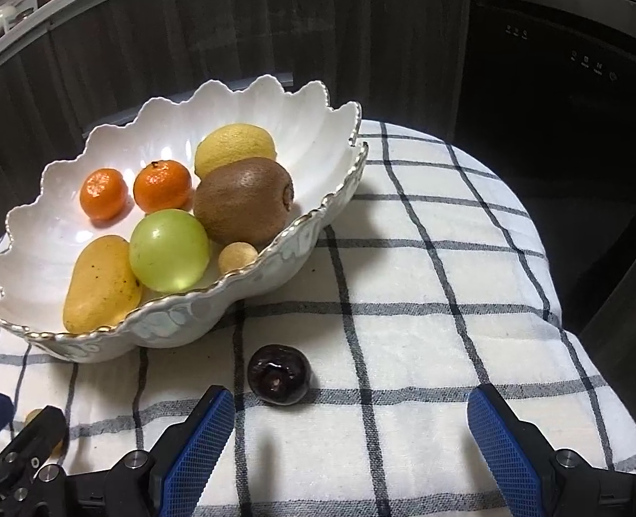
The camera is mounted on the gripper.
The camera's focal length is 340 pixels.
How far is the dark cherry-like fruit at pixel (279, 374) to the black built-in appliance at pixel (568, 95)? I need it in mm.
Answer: 531 millimetres.
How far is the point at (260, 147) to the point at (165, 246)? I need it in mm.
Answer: 101 millimetres.
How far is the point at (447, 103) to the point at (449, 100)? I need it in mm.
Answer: 10 millimetres.
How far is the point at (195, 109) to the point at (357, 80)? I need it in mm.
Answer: 558 millimetres.
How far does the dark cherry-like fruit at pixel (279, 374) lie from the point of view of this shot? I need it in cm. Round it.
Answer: 14 centimetres.
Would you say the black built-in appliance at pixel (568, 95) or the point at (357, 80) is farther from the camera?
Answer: The point at (357, 80).
